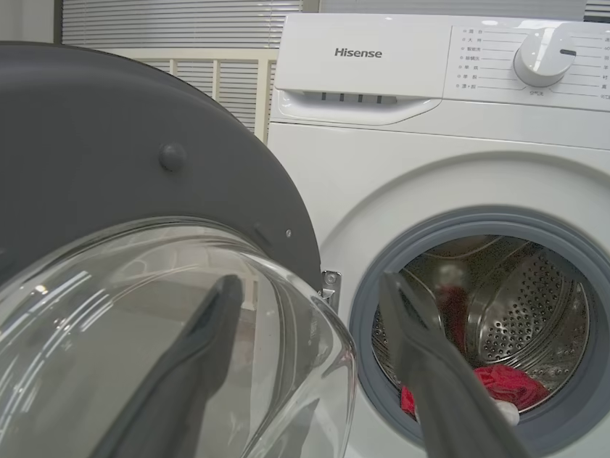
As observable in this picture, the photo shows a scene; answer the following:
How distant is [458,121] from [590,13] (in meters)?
1.295

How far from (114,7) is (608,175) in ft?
6.503

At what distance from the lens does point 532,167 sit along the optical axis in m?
0.388

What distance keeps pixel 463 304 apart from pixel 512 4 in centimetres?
115.2

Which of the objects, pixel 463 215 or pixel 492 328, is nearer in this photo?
pixel 463 215

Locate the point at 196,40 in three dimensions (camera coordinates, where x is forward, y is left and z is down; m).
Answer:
(1.557, 0.461, -0.807)

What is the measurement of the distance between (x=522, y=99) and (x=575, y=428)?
0.403 meters

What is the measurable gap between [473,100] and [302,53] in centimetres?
20.9

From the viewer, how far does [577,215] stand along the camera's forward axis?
0.380 m

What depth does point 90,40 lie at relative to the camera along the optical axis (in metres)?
1.657

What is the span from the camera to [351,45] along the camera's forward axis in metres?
0.426

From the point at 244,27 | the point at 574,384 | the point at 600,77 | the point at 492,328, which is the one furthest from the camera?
the point at 244,27

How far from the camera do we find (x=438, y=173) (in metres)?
0.419

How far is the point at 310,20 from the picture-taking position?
431mm

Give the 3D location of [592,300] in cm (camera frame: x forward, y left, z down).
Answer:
(39.8, -34.8, 8.7)

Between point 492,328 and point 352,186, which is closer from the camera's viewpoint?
point 352,186

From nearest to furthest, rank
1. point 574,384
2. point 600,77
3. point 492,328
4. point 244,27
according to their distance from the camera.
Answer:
point 600,77
point 574,384
point 492,328
point 244,27

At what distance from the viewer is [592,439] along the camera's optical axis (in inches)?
15.70

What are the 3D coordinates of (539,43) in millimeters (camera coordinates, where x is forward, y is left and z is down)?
(362, -247, -197)

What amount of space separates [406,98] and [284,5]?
127.0 cm

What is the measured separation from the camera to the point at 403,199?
0.434 metres

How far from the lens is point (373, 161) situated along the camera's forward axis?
42.6 centimetres
